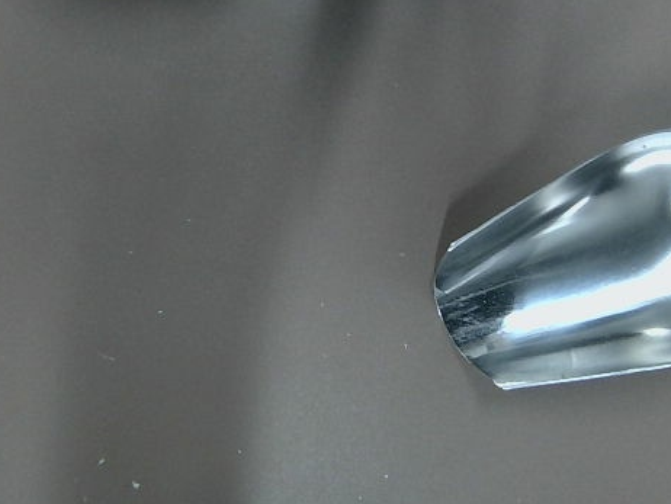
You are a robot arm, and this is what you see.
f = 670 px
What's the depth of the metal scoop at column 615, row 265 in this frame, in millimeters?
287mm
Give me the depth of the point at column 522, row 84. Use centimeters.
30.1cm
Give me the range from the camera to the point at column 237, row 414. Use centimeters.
31.6cm
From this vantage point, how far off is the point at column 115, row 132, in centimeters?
30.4cm
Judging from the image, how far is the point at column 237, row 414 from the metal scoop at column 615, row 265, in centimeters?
18.3cm
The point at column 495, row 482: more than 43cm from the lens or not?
No
